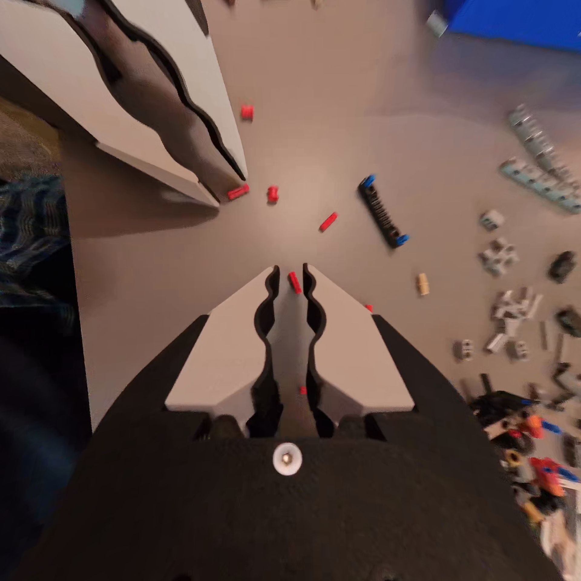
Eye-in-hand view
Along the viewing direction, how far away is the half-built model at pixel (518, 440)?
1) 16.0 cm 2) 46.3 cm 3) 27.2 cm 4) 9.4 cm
1)
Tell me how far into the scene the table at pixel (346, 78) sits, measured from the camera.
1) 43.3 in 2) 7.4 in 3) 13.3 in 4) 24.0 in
2)
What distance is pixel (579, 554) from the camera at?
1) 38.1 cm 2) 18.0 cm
2)
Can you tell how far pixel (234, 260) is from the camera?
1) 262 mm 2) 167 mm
2)
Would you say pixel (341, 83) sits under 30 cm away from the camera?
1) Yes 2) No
1)
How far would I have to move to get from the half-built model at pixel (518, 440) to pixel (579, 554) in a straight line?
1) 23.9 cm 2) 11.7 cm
2)
